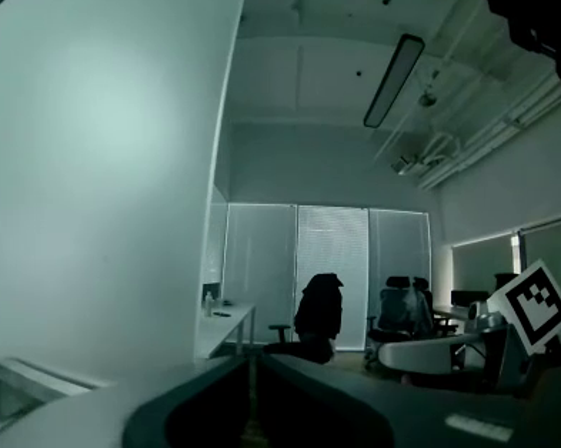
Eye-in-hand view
How far from the camera would you say the spot at pixel (391, 274) is?
10.9 feet
How far away from the viewer does the spot at pixel (239, 251) sit?
10.7 feet
Say the depth of the spot at pixel (316, 170).
11.7 feet
What's the length of the vector from the spot at pixel (229, 348) to the spot at pixel (266, 281)?
3.8 feet
How do the spot at pixel (257, 296) and the spot at pixel (229, 348) compare, which is closer to the camera?
The spot at pixel (229, 348)
